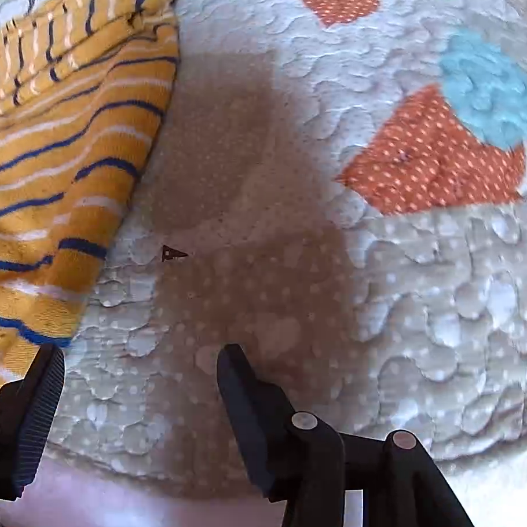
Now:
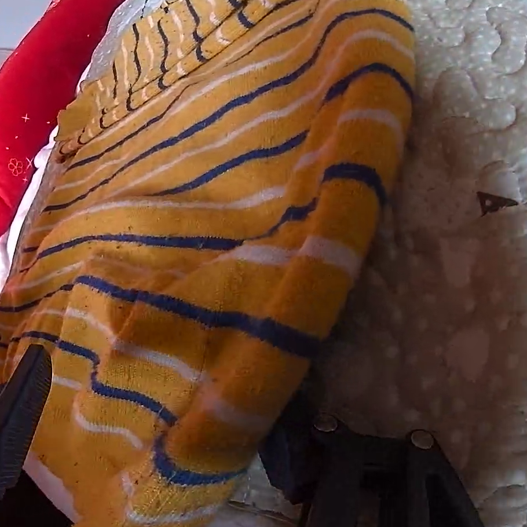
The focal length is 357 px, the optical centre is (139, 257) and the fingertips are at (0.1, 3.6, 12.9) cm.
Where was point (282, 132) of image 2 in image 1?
[51, 188]
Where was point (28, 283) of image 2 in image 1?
out of view
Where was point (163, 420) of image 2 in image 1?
out of view
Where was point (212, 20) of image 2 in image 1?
[30, 70]
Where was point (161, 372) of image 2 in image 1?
out of view
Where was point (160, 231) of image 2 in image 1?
out of view
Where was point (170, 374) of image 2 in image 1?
out of view
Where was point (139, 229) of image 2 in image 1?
out of view
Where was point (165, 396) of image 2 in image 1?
out of view
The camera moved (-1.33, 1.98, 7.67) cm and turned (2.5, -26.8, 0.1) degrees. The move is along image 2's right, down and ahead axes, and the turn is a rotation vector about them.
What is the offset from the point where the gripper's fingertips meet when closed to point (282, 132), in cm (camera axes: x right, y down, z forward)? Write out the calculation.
Match in image 1: (51, 188)
Lens distortion: too large to triangulate
Depth by eye ~ 13.5 cm
Right of the camera ~ 6.0 cm
Down from the camera ~ -5.3 cm
Offset = (right, down, depth) - fingertips = (6.0, -5.3, 13.5) - (0.1, 3.6, 12.9) = (5.9, -8.9, 0.6) cm
Would closing now pinch that exact spot? no
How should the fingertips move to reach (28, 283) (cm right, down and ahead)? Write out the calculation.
Match in image 1: out of view, so can't triangulate
Depth by eye ~ 32.2 cm
Right of the camera ~ -10.4 cm
Down from the camera ~ 2.4 cm
Offset = (right, down, depth) - fingertips = (-10.4, 2.4, 32.2) - (0.1, 3.6, 12.9) = (-10.5, -1.2, 19.3) cm
Would closing now pinch that exact spot? no
